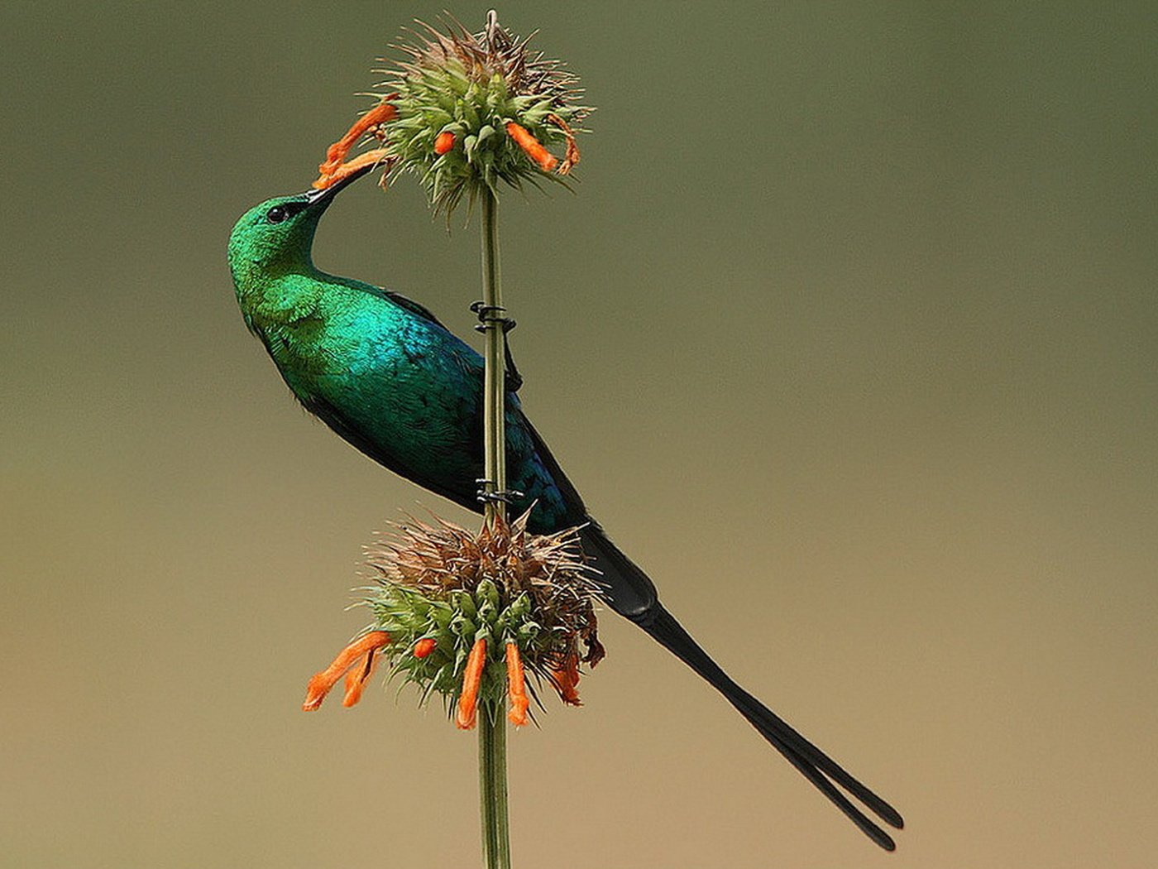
(1) What's nearer the camera in this picture, the flower at (475, 617) or the bird at (442, 434)?
a. the bird b. the flower
Solution: b
(2) Check the length of the flower at (475, 617).
a. 0.067 meters b. 0.036 meters c. 0.010 meters d. 0.019 meters
Solution: a
